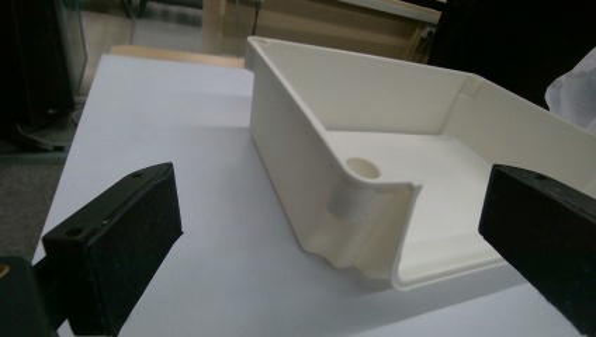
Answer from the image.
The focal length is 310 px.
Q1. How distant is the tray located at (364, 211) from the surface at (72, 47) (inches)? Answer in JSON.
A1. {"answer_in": 60}

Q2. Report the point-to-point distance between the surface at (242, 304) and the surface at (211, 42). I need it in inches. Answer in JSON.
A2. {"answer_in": 67}

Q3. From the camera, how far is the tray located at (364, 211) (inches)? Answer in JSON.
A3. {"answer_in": 6}

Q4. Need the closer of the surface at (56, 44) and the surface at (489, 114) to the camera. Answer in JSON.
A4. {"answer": "surface at (489, 114)"}

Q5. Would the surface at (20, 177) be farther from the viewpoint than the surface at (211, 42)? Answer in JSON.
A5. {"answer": false}

